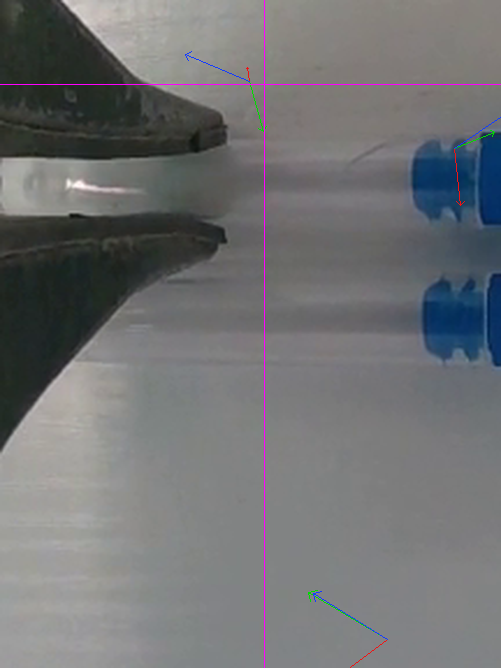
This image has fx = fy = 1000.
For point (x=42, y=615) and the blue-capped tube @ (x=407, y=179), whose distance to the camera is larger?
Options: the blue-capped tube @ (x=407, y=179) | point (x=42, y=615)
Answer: point (x=42, y=615)
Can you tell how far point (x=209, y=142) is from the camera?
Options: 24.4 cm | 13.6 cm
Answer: 13.6 cm
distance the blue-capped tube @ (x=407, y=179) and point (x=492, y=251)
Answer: 1.6 cm.
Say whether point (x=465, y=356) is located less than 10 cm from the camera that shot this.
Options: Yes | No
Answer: No
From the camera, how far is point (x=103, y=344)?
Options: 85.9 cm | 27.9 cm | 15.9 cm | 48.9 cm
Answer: 15.9 cm
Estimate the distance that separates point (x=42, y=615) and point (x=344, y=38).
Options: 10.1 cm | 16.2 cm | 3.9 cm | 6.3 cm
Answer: 10.1 cm
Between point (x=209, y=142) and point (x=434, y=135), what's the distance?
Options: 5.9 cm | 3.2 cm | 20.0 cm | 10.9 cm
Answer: 3.2 cm
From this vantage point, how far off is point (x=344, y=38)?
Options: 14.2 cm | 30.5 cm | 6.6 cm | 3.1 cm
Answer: 14.2 cm
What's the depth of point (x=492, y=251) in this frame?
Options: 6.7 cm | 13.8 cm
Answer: 13.8 cm
